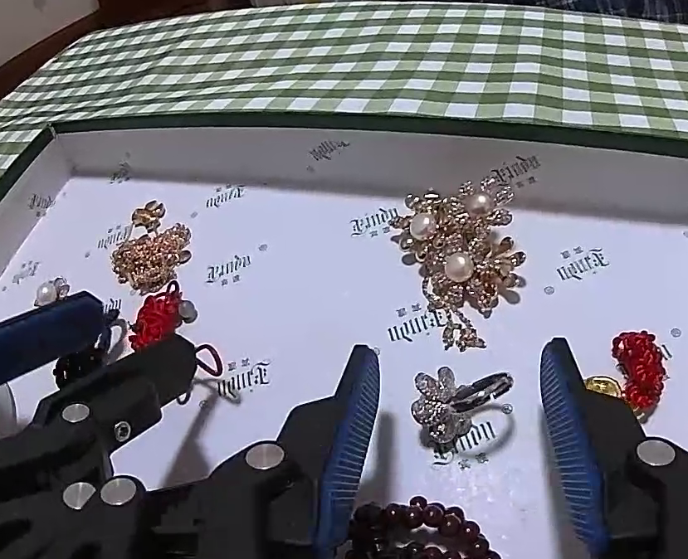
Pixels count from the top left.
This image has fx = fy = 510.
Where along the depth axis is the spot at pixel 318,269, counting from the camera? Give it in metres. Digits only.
0.185
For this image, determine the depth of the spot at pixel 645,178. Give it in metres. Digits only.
0.153
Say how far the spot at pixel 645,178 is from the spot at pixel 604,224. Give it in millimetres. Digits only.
23
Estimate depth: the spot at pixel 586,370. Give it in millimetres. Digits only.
138
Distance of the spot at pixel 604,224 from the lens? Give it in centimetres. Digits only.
16.7
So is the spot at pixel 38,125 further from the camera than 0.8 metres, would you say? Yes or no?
no
